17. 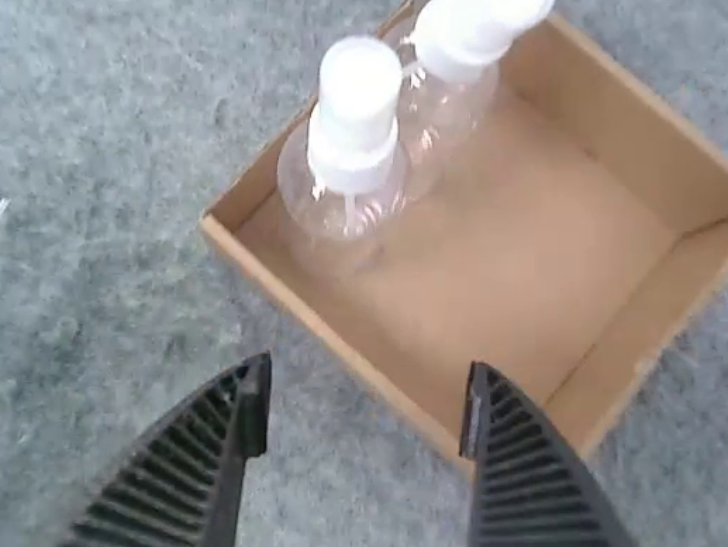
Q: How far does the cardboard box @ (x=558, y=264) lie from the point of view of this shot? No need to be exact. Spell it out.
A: Twenty-nine centimetres.
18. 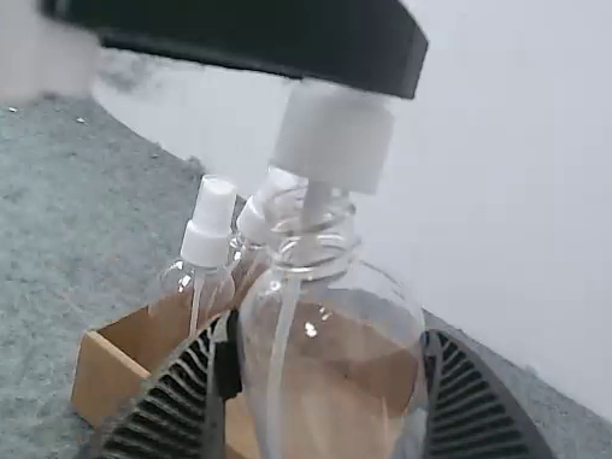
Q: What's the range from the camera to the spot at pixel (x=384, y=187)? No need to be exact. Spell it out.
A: Fifty-two centimetres.
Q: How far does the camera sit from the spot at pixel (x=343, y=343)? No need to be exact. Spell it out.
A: Eleven centimetres.
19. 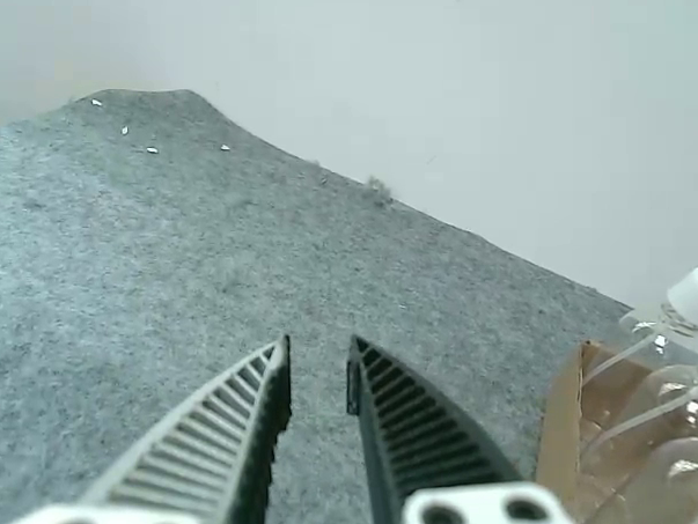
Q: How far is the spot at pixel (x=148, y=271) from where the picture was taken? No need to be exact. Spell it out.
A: Twenty-nine centimetres.
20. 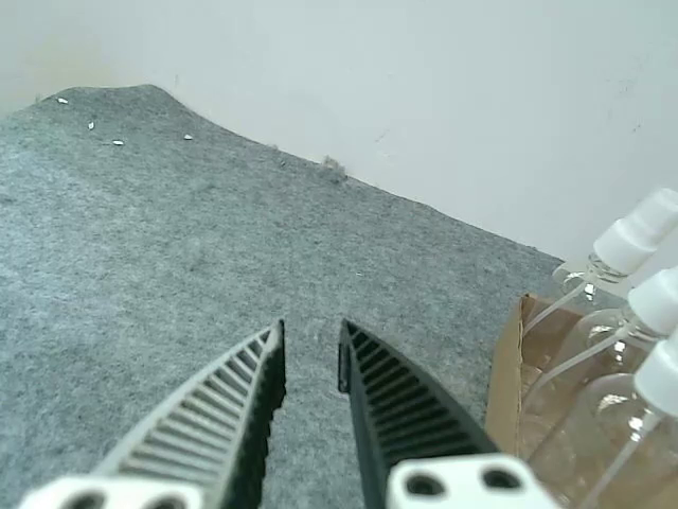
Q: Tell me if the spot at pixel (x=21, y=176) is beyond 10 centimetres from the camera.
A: Yep.
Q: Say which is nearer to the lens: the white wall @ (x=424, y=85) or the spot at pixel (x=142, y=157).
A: The spot at pixel (x=142, y=157).
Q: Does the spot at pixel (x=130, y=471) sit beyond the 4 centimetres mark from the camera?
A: Yep.
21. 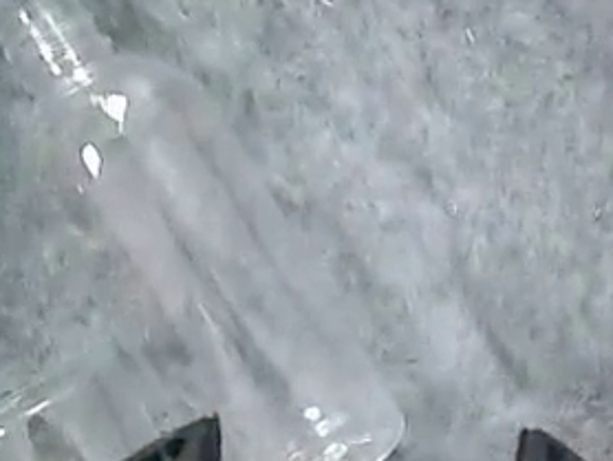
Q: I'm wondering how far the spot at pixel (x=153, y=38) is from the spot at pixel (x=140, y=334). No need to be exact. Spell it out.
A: Seven centimetres.
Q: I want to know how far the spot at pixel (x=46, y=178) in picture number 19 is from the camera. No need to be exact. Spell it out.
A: Thirty-four centimetres.
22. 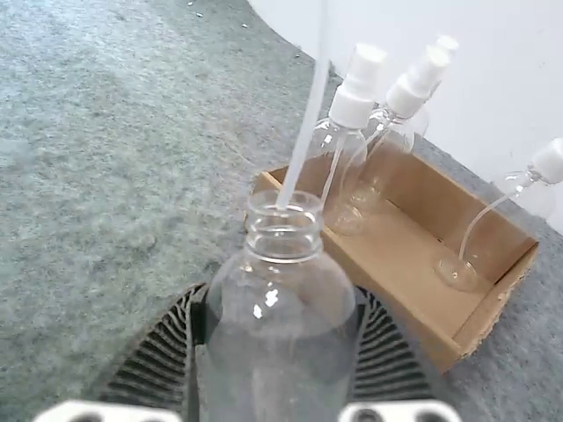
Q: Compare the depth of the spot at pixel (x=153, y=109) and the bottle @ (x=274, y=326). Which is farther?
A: The spot at pixel (x=153, y=109).
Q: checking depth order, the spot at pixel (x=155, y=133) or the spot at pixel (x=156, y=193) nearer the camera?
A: The spot at pixel (x=156, y=193).
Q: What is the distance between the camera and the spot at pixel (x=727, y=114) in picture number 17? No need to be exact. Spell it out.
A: Thirty-two centimetres.
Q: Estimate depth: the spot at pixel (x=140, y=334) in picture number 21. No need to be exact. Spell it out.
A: Twenty-three centimetres.
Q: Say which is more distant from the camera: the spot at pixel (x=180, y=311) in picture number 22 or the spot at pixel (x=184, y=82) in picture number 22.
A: The spot at pixel (x=184, y=82) in picture number 22.
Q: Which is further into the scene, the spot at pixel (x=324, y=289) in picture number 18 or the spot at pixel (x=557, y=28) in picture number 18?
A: The spot at pixel (x=557, y=28) in picture number 18.
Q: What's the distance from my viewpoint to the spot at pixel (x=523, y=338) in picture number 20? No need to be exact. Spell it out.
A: Twenty-eight centimetres.
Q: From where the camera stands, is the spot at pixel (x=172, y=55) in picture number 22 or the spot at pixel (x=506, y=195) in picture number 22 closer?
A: The spot at pixel (x=506, y=195) in picture number 22.
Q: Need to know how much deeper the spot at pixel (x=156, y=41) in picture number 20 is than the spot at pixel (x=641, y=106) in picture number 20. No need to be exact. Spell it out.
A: Eight centimetres.
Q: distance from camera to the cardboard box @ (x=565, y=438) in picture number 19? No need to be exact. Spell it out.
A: Twenty-four centimetres.
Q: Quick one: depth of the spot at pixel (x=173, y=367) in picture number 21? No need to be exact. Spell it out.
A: Twenty-three centimetres.
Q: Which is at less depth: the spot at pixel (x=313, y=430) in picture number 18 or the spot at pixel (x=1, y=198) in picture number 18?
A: The spot at pixel (x=313, y=430) in picture number 18.
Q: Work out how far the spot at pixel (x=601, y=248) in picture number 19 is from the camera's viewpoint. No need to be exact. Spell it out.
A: Forty-four centimetres.
